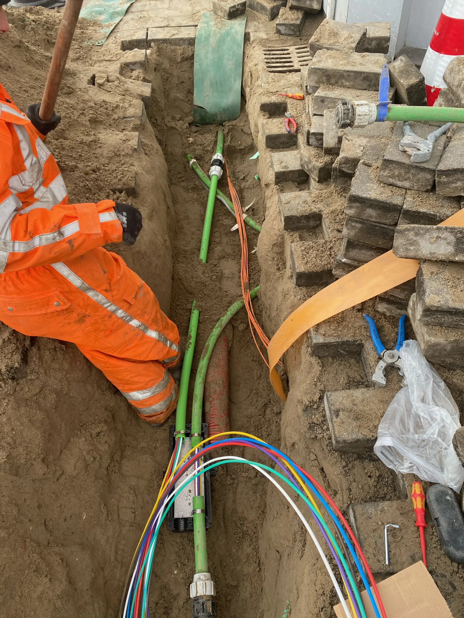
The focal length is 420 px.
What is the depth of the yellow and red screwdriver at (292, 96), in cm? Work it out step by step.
Edge pixels: (278, 95), (304, 95)
Physical size across the line of sight ≈ 24.5 cm
Size in pixels = 304 − 278 = 26 px
Depth = focal length × physical size / size in pixels = 420 × 24.5 / 26 = 395.8 cm
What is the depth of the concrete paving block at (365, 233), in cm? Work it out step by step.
Edge pixels: (343, 227), (393, 238)
Physical size across the line of sight ≈ 27.4 cm
Size in pixels = √((393 − 343)² + (238 − 227)²) = 51 px
Depth = focal length × physical size / size in pixels = 420 × 27.4 / 51 = 225.6 cm
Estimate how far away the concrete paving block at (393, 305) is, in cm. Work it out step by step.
Edge pixels: (375, 303), (407, 312)
Physical size across the line of sight ≈ 18.5 cm
Size in pixels = √((407 − 375)² + (312 − 303)²) = 33 px
Depth = focal length × physical size / size in pixels = 420 × 18.5 / 33 = 235.5 cm
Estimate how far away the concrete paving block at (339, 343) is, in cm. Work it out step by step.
Edge pixels: (309, 341), (361, 351)
Physical size across the line of sight ≈ 30.1 cm
Size in pixels = √((361 − 309)² + (351 − 341)²) = 53 px
Depth = focal length × physical size / size in pixels = 420 × 30.1 / 53 = 238.5 cm
